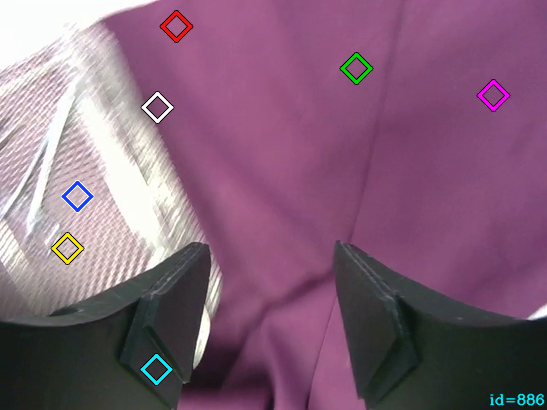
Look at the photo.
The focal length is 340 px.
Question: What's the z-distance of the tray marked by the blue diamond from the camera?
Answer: approx. 269 millimeters

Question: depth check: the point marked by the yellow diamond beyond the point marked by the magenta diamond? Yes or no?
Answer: yes

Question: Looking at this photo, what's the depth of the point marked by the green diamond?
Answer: approx. 226 millimeters

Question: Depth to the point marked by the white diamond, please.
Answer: approx. 248 millimeters

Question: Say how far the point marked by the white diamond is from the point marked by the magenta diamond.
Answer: approx. 232 millimeters

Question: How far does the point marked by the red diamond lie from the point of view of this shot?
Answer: approx. 233 millimeters

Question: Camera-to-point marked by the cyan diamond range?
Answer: approx. 85 millimeters

